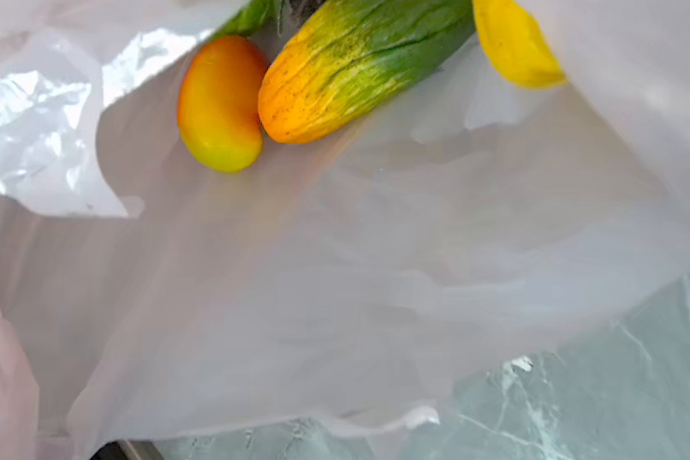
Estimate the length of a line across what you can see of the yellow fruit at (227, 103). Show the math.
True span: about 4.0 cm
Edges: (178, 100), (256, 105)
Span in the image = sqrt((256 - 178)^2 + (105 - 100)^2) = 78 px
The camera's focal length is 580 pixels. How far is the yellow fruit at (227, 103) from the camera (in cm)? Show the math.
Distance = focal length * true span / span in the image = 580 * 4.0 / 78 = 29.7 cm
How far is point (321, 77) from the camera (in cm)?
26.5
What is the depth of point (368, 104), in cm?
27.1
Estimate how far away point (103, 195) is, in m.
0.141
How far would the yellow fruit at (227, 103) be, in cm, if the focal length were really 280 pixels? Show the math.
Distance = focal length * true span / span in the image = 280 * 4.0 / 78 = 14.4 cm
